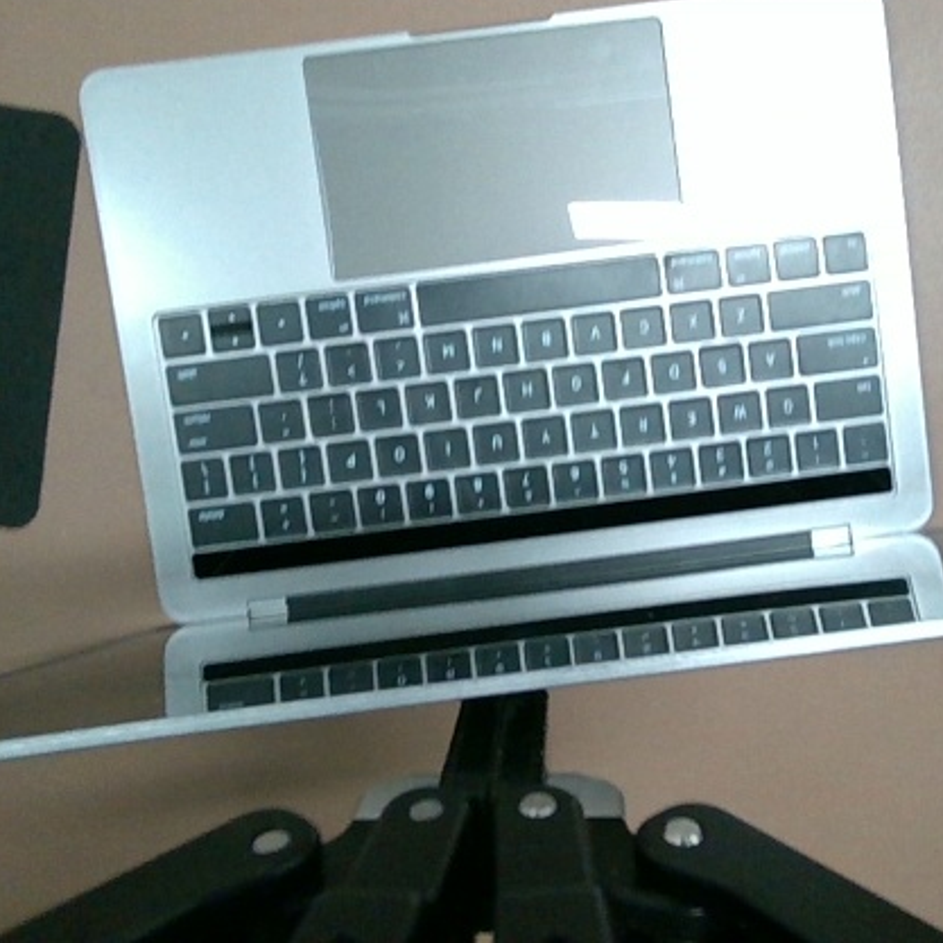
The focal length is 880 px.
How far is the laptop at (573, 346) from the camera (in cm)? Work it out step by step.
Actual size: about 30.3 cm
Edge pixels: (129, 402), (912, 305)
Size in the image = sqrt((912 - 129)^2 + (402 - 305)^2) = 789 px
Depth = focal length * actual size / size in the image = 880 * 30.3 / 789 = 33.8 cm
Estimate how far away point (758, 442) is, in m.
0.34
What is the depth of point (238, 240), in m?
0.33
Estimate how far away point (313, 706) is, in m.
0.20
